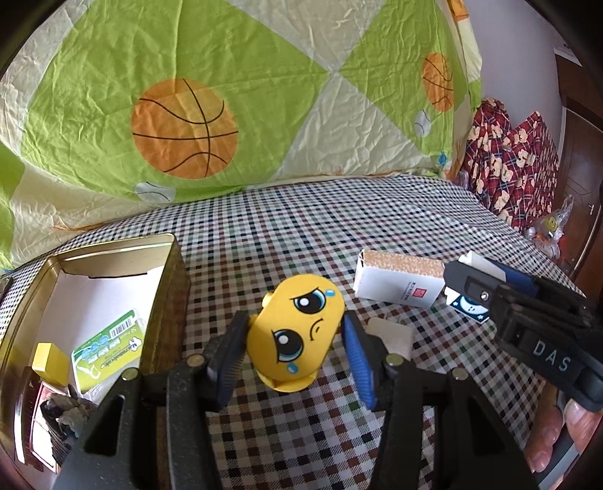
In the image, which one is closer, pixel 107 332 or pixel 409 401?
pixel 409 401

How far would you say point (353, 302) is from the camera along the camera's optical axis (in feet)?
0.64

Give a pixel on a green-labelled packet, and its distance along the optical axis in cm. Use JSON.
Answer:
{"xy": [109, 345], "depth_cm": 11.1}

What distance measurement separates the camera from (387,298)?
0.19 meters

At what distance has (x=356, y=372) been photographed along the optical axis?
0.08m

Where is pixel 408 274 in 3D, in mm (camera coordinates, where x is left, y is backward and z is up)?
(-89, -164, -13)

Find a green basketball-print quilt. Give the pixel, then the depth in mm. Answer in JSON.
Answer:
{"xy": [189, 113], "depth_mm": 244}

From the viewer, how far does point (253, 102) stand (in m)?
0.27

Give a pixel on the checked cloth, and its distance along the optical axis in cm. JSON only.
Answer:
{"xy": [302, 234], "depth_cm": 27.8}

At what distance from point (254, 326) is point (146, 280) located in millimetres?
163

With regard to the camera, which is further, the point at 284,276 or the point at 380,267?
the point at 284,276

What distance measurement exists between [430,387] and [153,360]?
0.433ft

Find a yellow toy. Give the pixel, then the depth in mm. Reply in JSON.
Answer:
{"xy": [298, 334], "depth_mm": 104}

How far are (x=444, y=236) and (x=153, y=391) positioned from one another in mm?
358

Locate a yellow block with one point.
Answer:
(49,364)

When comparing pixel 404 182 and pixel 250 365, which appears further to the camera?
pixel 404 182

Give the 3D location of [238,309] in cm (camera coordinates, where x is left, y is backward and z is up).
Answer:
(4.7, -18.7, -4.4)

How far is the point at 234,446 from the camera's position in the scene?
0.324 ft

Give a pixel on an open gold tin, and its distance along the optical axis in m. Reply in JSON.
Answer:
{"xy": [166, 264], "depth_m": 0.153}

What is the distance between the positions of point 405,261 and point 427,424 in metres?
0.13

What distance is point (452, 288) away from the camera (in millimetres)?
120

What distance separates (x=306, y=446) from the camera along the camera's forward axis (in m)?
0.10

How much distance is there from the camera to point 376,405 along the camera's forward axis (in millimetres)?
61
